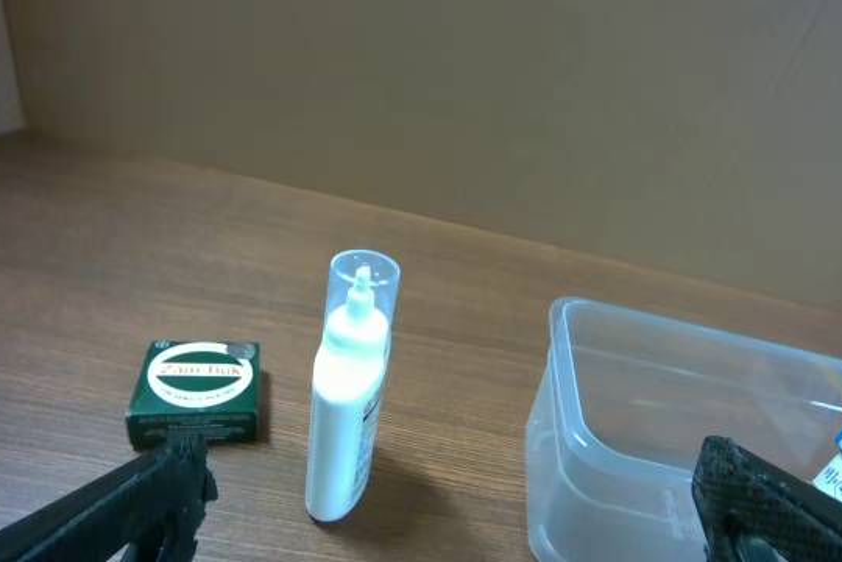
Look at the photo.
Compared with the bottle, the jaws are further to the right in the image.
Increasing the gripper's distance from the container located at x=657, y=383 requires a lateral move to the left.
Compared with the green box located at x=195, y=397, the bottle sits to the right in the photo.
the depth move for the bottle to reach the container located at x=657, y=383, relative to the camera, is farther
